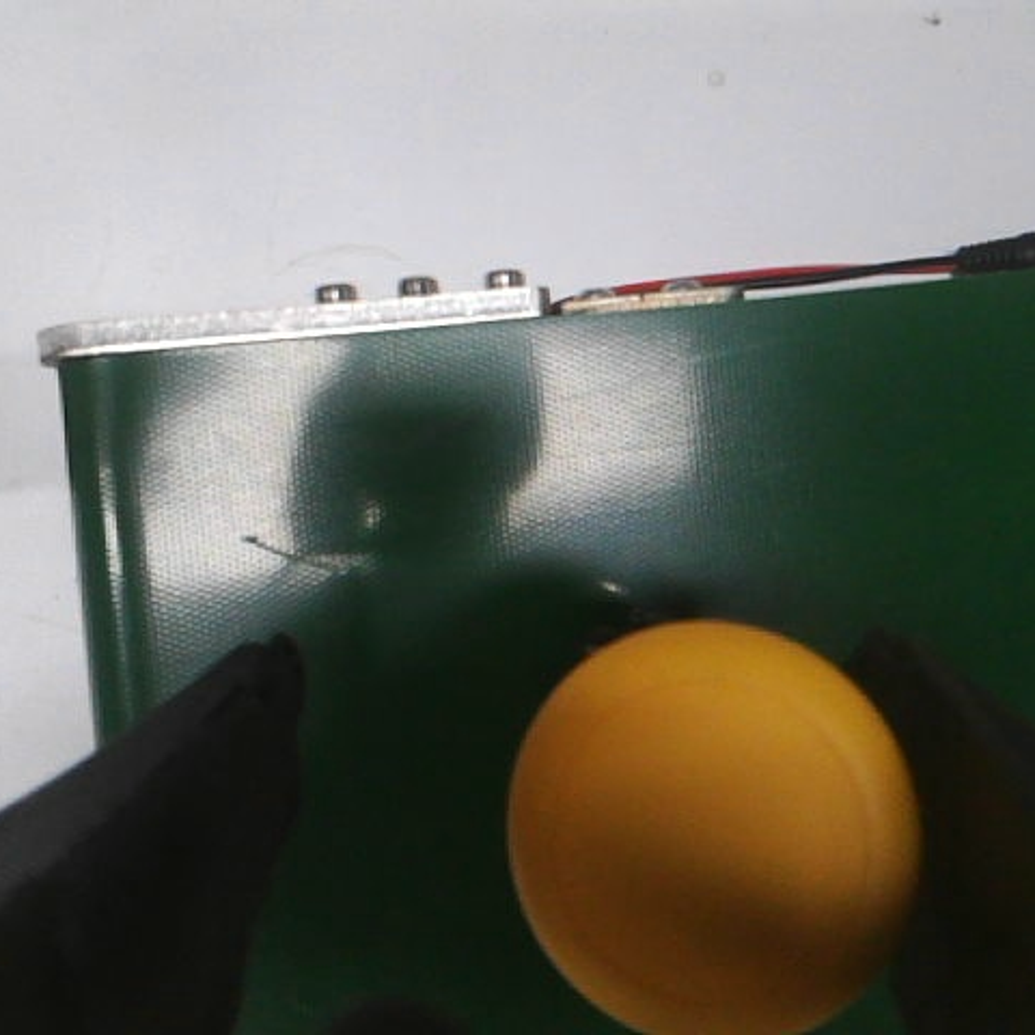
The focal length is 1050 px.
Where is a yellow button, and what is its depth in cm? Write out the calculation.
Position in the image: (714, 809)
Edge pixels: (509, 828), (919, 828)
Size in the image = 919 − 509 = 410 px
Physical size ≈ 3.8 cm
Depth = focal length × physical size / size in the image = 1050 × 3.8 / 410 = 9.7 cm
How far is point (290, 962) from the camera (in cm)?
16.8
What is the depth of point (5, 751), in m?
0.23
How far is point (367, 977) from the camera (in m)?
0.17
